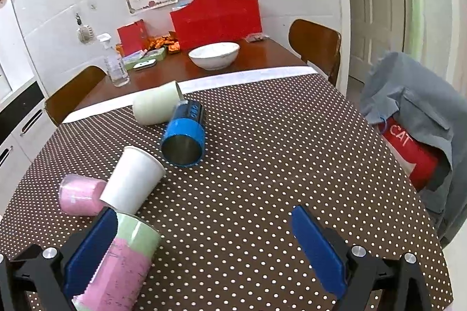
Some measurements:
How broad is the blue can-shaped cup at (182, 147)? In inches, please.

Approximately 2.4 inches

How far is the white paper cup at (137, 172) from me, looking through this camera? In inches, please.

Approximately 11.1 inches

